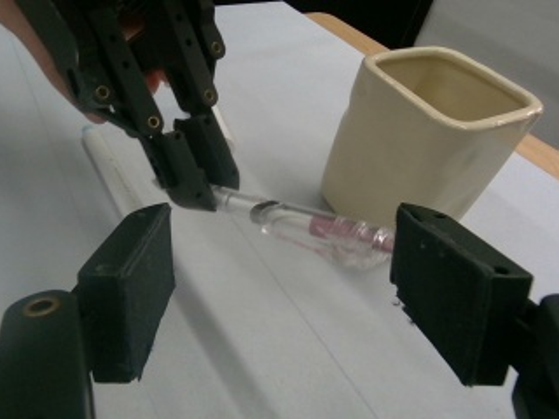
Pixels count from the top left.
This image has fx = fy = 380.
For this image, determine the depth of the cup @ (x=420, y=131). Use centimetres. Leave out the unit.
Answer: 19.4
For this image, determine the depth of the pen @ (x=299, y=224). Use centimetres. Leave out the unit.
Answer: 14.7
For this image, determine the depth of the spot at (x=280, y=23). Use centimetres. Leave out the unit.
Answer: 52.7
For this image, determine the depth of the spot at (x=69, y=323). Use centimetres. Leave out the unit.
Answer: 5.8
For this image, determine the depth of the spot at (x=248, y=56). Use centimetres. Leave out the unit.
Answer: 44.0
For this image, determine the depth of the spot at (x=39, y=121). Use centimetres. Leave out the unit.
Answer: 29.4
